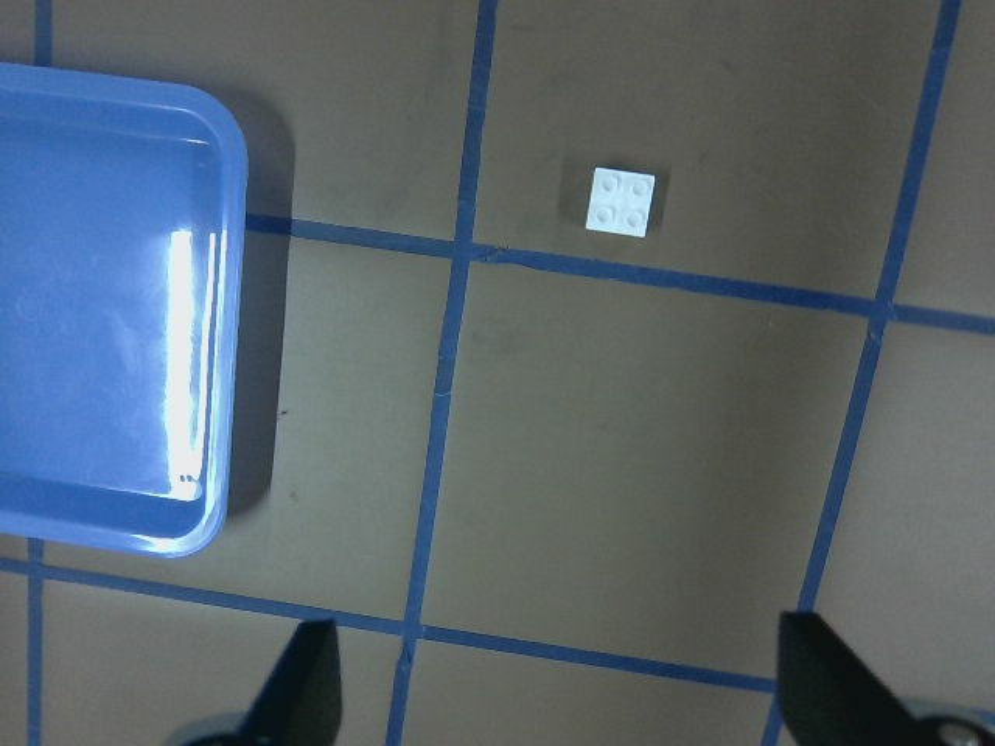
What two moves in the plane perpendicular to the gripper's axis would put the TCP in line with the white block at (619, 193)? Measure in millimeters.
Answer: 49 mm to the right and 127 mm up
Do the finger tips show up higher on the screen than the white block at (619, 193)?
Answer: No
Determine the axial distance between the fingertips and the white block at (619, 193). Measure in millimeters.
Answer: Approximately 233 mm
